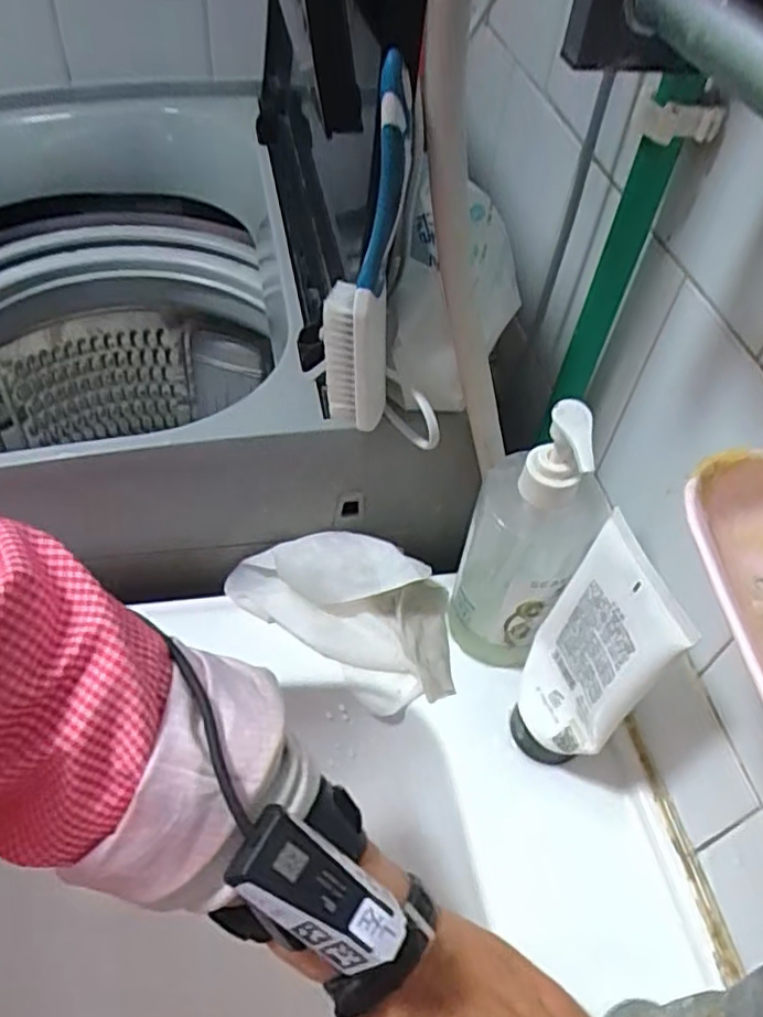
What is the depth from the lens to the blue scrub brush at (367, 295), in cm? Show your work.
Edge pixels: (388, 50), (349, 426)
Real span across the view ~ 19.8 cm
Span in pixels = sqrt((388 - 349)**2 + (426 - 50)**2) = 378 px
Focal length ~ 710 px
Depth = focal length * real span / span in pixels = 710 * 19.8 / 378 = 37.2 cm
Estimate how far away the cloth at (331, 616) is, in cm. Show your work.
Edge pixels: (267, 549), (453, 695)
Real span across the view ~ 16.5 cm
Span in pixels = sqrt((453 - 267)**2 + (695 - 549)**2) = 236 px
Depth = focal length * real span / span in pixels = 710 * 16.5 / 236 = 49.6 cm
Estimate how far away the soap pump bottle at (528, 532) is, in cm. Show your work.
Edge pixels: (593, 417), (459, 647)
Real span across the view ~ 16.0 cm
Span in pixels = sqrt((593 - 459)**2 + (647 - 417)**2) = 266 px
Depth = focal length * real span / span in pixels = 710 * 16.0 / 266 = 42.7 cm
